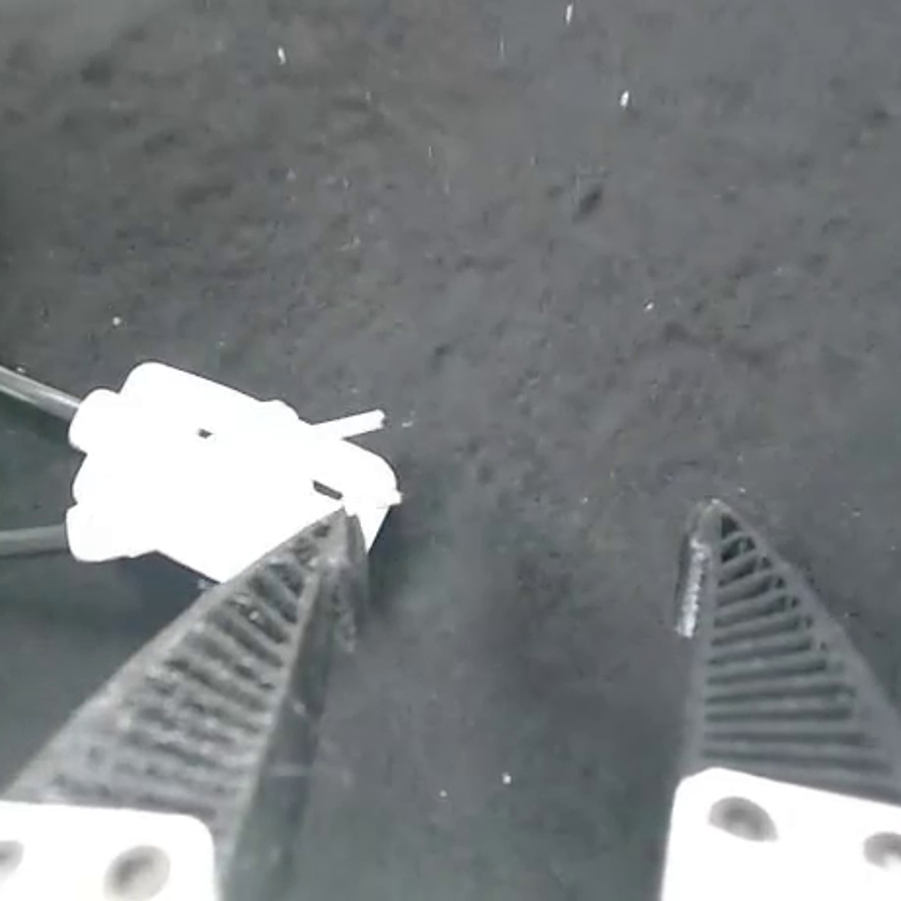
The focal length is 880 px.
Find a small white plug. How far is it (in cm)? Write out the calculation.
Position in the image: (221, 482)
Endpoints: (85, 457), (399, 502)
Apparent span = √((399 - 85)² + (502 - 457)²) = 317 px
Physical span ≈ 5.6 cm
Depth = focal length · physical span / apparent span = 880 · 5.6 / 317 = 15.5 cm
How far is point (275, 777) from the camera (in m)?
0.09
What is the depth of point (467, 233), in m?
0.18
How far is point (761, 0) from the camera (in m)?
0.19
